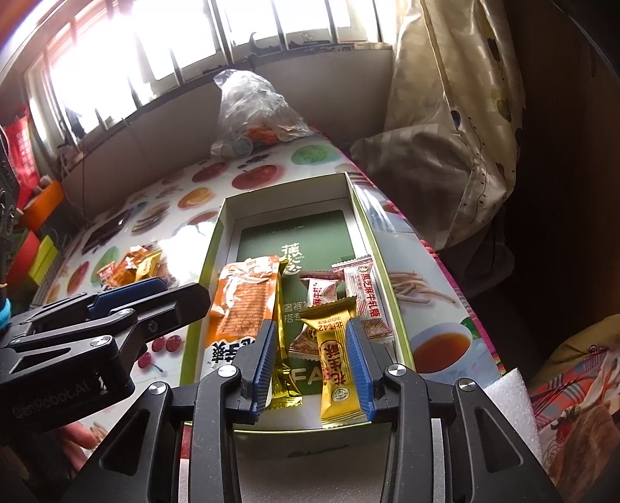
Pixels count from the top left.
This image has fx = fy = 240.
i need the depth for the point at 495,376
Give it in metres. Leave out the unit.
0.117
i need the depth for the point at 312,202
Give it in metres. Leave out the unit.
0.280
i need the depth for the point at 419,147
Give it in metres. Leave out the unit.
0.458
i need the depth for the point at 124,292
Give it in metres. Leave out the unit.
0.118
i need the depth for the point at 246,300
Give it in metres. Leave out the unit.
0.170
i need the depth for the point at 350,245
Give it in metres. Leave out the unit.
0.224
